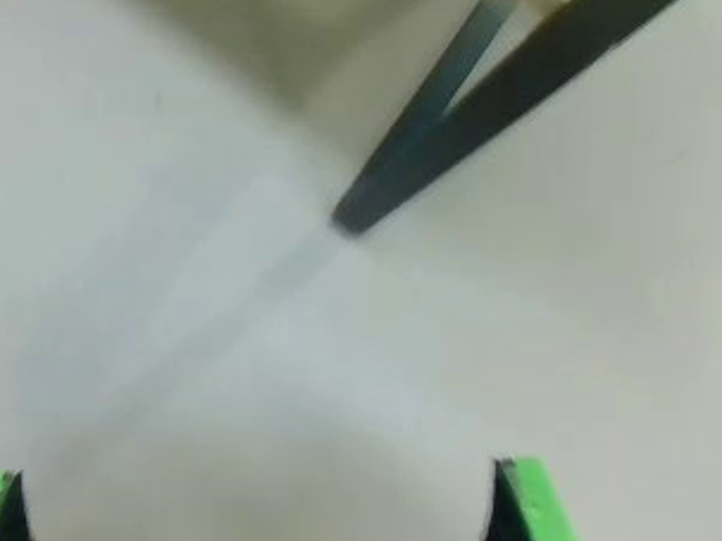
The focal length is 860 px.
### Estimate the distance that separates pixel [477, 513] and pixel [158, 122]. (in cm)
16.7

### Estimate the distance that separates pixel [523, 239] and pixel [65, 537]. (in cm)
18.1

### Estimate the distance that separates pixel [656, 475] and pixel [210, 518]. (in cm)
16.3

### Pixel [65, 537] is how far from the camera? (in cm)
24.6

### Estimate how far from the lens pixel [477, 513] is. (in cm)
28.3

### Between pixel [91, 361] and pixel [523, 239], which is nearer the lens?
pixel [91, 361]

